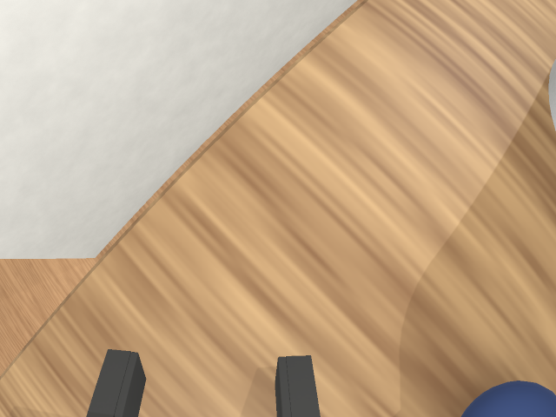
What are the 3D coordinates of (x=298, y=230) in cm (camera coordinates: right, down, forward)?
(0.6, 0.7, 11.8)

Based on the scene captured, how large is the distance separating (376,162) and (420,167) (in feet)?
0.050

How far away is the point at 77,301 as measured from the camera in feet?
0.395

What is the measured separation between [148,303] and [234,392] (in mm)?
42

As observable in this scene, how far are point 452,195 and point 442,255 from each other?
20 millimetres

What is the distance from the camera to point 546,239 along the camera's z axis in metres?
0.111

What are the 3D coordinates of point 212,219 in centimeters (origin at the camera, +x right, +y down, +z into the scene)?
(-2.1, 0.4, 12.0)

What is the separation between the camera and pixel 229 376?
114 mm

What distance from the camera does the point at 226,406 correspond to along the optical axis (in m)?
0.113

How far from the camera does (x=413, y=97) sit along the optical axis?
120 millimetres

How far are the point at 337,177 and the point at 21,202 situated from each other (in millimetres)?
623

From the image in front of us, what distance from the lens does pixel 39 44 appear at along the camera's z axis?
35.6cm

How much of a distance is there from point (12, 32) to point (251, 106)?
37.8 centimetres

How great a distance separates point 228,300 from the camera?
0.383 ft

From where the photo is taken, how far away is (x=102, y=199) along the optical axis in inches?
30.29

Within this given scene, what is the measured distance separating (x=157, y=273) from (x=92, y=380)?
5.1cm

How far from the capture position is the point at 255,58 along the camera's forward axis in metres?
0.830

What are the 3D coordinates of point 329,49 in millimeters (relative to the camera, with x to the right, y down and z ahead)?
(19, -56, 124)
